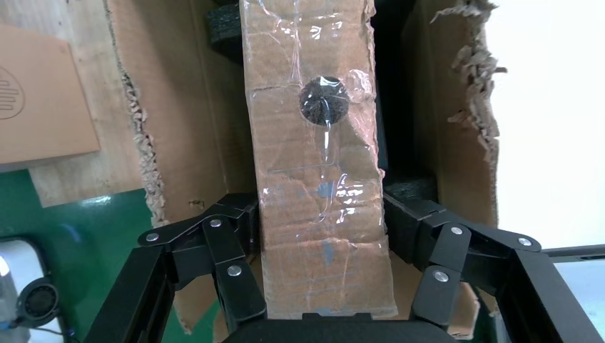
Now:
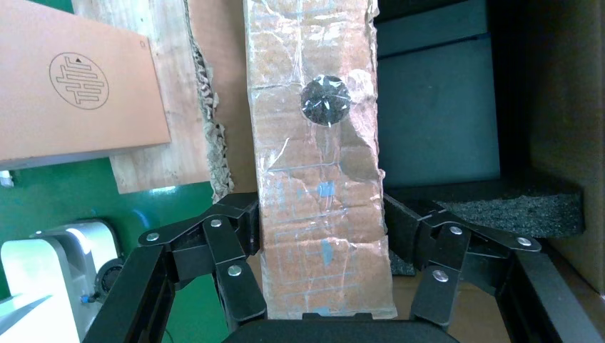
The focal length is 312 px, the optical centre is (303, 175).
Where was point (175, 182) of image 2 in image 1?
[107, 191]
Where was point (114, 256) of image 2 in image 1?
[39, 275]
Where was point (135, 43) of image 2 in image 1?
[54, 48]
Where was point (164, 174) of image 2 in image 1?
[94, 183]
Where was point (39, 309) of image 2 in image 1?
out of view
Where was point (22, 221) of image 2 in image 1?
out of view
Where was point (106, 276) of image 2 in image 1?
[31, 298]
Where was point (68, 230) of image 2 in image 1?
out of view
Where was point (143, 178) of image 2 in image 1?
[70, 189]
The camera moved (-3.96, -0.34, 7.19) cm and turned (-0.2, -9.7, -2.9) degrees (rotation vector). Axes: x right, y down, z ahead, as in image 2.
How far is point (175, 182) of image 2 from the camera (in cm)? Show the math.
In image 1: (107, 191)
Lens distortion: small
Corrected for the turn = (107, 191) rotated by (0.2, 9.7, 2.9) degrees = (174, 181)
Shift in x = 174 - 175 = -1 px, too small to triangulate
Depth ≈ 124.9 cm
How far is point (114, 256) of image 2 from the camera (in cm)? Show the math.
In image 1: (39, 275)
Lens distortion: small
Corrected for the turn = (39, 275) rotated by (0.2, 9.7, 2.9) degrees = (115, 252)
Shift in y = 252 - 256 = -4 px, too small to triangulate
Depth ≈ 164.4 cm
